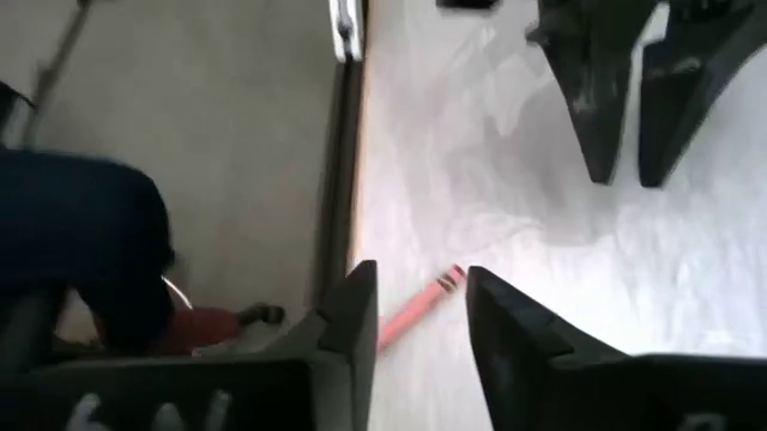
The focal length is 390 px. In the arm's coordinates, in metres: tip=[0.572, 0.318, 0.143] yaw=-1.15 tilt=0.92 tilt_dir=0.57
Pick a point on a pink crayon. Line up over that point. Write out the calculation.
Pink crayon: pixel (451, 280)
Where the gripper would land: (447, 366)
Offset right in the image ≈ 0.006 m
Offset up in the image ≈ 0.049 m
Image right, in the arm's axes = (cos(yaw), sin(yaw)) = (cos(-1.15), sin(-1.15)) = (0.408, -0.913)
Image up, in the arm's axes = (-sin(yaw), cos(yaw)) = (0.913, 0.408)
Move = offset right × image right + offset up × image up = 0.006 × (0.408, -0.913) + 0.049 × (0.913, 0.408) = (0.047, 0.015) m
Goal = tip + move = (0.572, 0.318) + (0.047, 0.015) = (0.619, 0.333) m
Length of the move = √(0.047² + 0.015²) = 0.049 m
Lined up before the move (within 0.02 m)? 0.049 ≥ 0.02, so no
